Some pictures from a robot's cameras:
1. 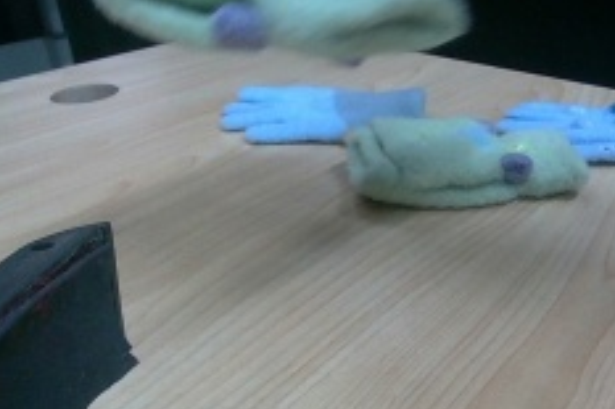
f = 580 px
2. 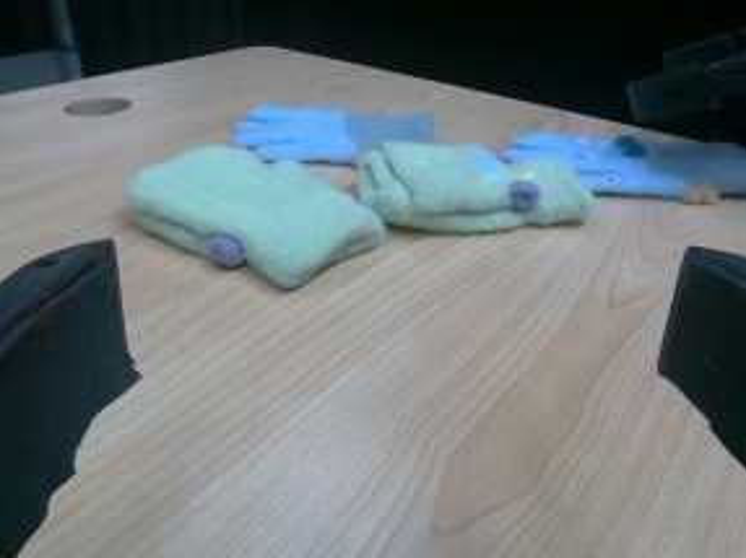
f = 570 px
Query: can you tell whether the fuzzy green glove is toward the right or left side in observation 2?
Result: Left
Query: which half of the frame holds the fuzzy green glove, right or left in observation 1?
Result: Right
